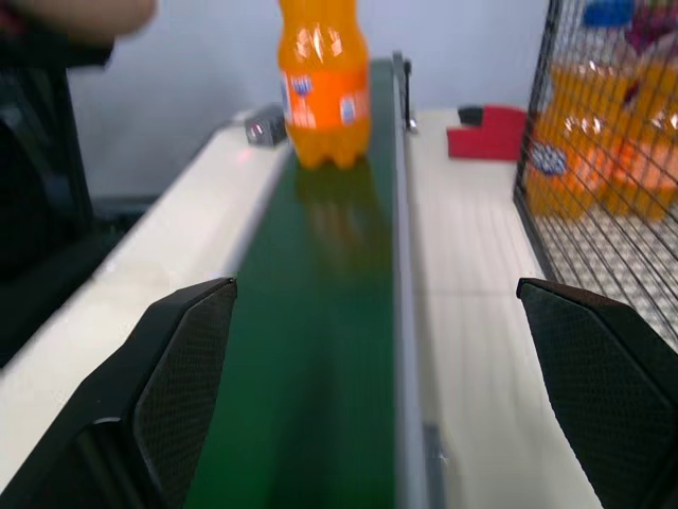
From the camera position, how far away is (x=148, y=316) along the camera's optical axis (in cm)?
7.4

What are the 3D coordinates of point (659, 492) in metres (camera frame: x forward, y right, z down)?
(0.060, 0.047, 0.035)

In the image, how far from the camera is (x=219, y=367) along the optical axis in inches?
3.40

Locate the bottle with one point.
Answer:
[323, 91]

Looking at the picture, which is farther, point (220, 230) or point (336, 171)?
point (220, 230)

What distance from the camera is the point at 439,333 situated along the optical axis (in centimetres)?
26.0

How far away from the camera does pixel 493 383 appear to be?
0.23 metres

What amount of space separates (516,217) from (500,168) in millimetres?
95

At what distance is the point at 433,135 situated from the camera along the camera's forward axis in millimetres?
510

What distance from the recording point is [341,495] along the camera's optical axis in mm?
117

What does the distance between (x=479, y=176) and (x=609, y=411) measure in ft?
1.25

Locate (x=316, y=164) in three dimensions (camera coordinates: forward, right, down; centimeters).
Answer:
(30.4, -1.6, -6.6)

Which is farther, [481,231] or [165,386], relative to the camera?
[481,231]

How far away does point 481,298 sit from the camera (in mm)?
284

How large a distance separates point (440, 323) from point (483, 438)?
0.08 m

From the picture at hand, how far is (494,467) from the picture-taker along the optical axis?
19.1 cm

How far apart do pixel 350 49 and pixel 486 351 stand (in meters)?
0.21
